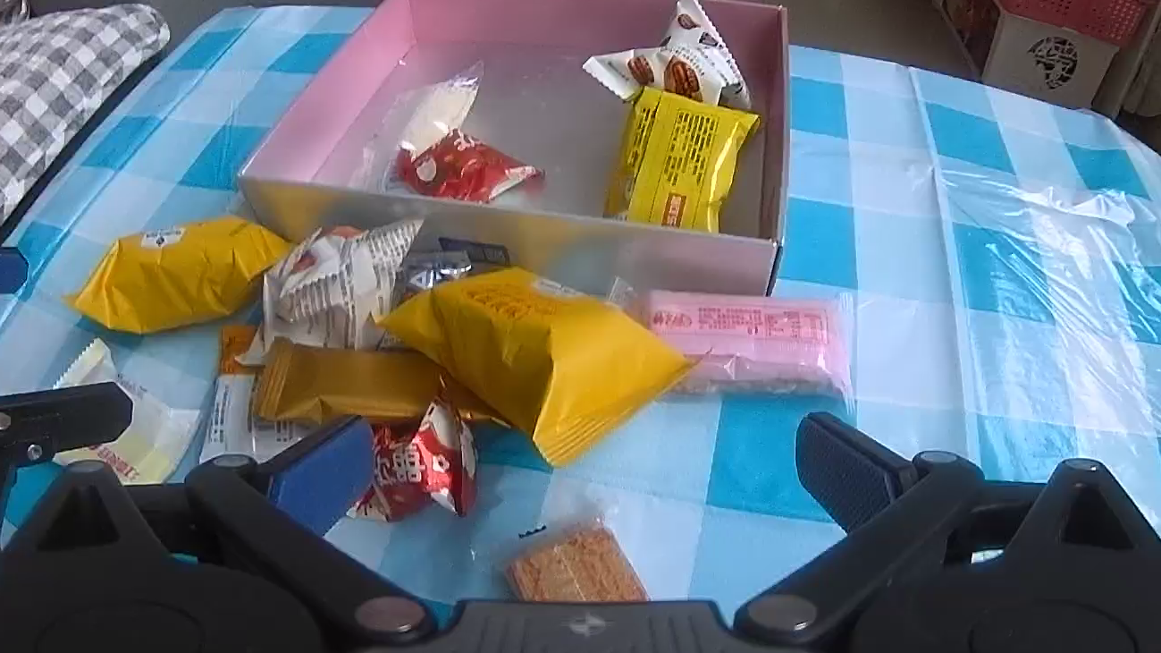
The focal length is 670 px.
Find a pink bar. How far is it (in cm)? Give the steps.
Location: (747, 342)
Edge pixels: (745, 390), (746, 297)
Size in pixels = √((746 - 745)² + (390 - 297)²) = 93 px
Real size ≈ 3.6 cm
Distance = focal length × real size / size in pixels = 670 × 3.6 / 93 = 25.9 cm
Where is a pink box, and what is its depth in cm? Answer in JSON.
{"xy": [323, 105], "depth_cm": 35.1}
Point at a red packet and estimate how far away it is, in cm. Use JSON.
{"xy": [421, 462], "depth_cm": 20.6}
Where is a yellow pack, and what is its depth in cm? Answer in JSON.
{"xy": [680, 158], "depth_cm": 28.2}
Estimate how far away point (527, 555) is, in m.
0.196
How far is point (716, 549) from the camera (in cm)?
21.3
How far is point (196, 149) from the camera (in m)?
0.375
